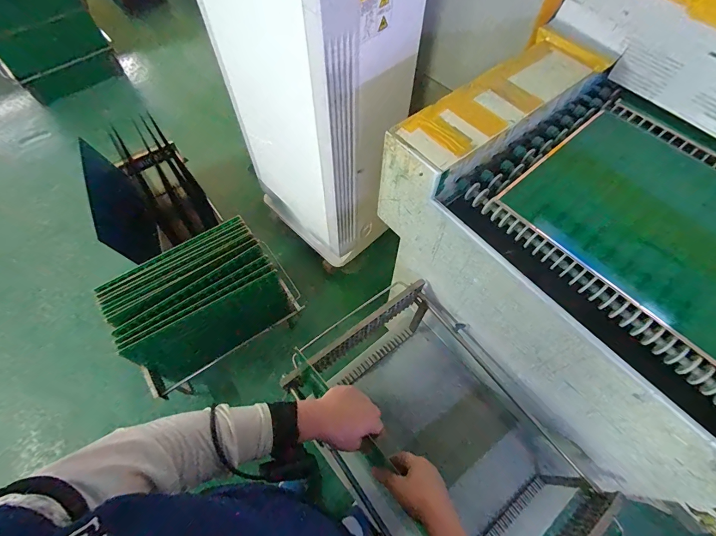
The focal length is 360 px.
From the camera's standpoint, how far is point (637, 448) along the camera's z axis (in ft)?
2.076

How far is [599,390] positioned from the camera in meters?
0.618

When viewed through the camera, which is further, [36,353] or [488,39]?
[36,353]

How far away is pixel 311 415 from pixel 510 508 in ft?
2.321

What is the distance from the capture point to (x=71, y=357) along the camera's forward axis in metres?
1.575

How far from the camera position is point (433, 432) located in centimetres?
98.9

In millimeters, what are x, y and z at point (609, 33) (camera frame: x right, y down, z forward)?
(576, -538, 815)

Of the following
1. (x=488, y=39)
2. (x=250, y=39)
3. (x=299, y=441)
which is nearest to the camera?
(x=299, y=441)

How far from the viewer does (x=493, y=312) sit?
742 millimetres

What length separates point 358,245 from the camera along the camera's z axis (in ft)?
5.644

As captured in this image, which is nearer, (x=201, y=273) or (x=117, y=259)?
(x=201, y=273)

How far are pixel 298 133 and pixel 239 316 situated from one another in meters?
0.842

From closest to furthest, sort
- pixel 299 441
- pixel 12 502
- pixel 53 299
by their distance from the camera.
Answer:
pixel 12 502
pixel 299 441
pixel 53 299

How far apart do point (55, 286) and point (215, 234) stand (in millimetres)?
1031

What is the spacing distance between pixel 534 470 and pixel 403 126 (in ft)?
3.002

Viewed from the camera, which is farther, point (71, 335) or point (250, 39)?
point (71, 335)

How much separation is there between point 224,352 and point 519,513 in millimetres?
1095

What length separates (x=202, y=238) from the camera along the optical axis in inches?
52.59

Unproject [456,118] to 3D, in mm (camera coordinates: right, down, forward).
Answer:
(194, -295, 701)

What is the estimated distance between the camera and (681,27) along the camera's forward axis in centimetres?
72.6

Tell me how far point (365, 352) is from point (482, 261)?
51.2cm

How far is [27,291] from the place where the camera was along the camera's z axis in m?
1.727

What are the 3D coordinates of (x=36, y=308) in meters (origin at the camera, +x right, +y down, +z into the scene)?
(-1.516, 0.190, 1.673)
